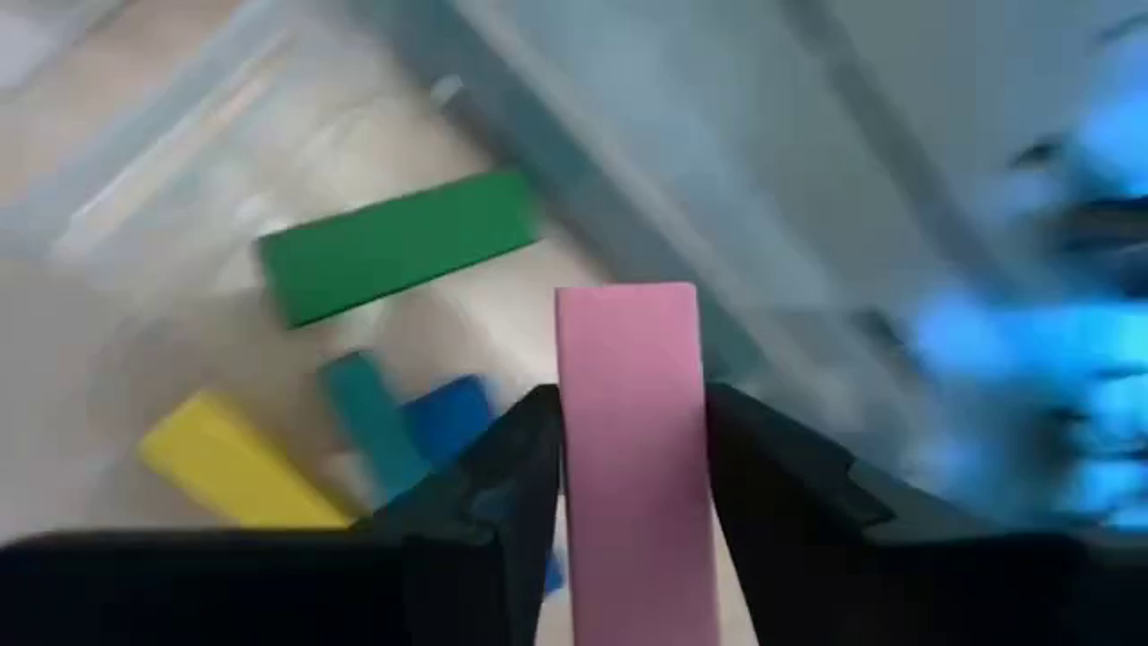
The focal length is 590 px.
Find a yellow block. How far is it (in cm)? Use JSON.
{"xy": [205, 447], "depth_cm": 12.8}
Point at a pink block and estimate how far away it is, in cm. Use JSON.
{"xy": [643, 589], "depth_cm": 9.2}
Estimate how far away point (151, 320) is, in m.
0.147
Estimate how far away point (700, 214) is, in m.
0.228
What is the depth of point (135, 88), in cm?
14.5
